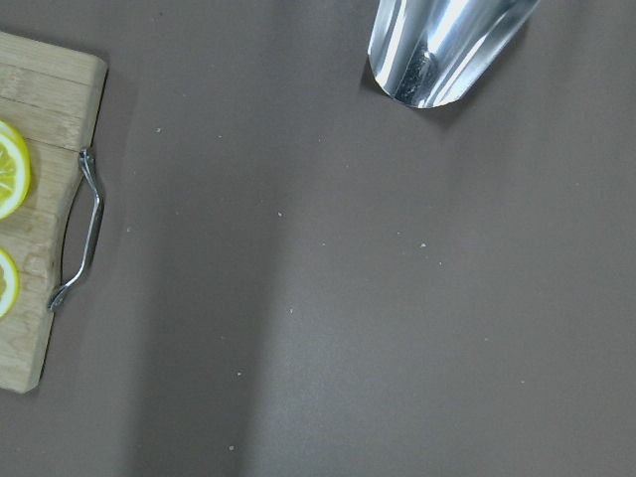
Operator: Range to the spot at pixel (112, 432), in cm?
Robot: It's 34.0 cm away.
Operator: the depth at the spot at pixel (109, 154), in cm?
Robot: Looks like 32.5 cm.
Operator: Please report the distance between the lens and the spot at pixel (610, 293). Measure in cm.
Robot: Its depth is about 32.1 cm.
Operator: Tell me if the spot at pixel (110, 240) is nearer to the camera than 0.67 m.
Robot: yes
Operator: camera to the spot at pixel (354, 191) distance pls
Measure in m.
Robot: Depth: 0.322 m.
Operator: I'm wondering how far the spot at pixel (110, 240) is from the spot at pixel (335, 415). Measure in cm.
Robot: Best guess: 20.5 cm.
